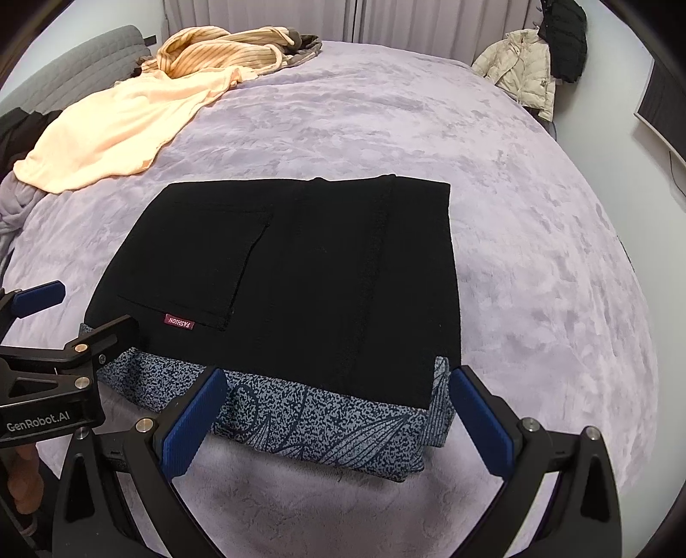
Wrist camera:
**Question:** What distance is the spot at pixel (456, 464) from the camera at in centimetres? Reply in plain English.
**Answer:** It's roughly 13.7 cm from the lens.

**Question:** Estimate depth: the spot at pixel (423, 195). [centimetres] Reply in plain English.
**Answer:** Close to 17.1 cm.

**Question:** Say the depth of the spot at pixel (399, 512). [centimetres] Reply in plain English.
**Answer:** It's roughly 12.4 cm from the lens.

